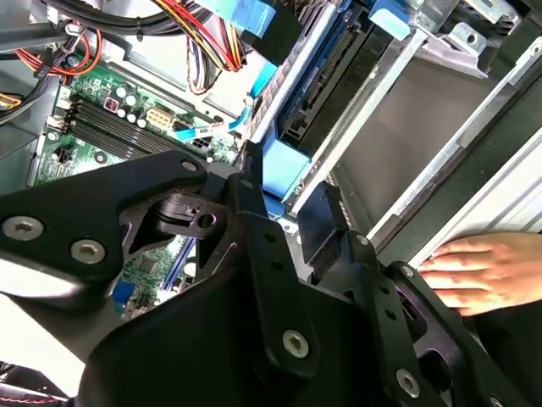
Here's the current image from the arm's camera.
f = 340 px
depth of the surface at 383,359
Tell me briefly. 2.8 in, roughly.
Estimate the camera's range to the surface at 504,175. Tell me briefly. Roughly 13.9 in from the viewpoint.
Nearer to camera: the surface at 181,97, or the surface at 329,39? Answer in a sentence. The nearer one is the surface at 329,39.
If I'm looking through this camera, how far away is the surface at 212,223? Answer in a sentence. The surface at 212,223 sits about 4.2 in away.
Between the surface at 334,361 and the surface at 390,186, which is further from where the shot was taken? Answer in a sentence. That's the surface at 390,186.
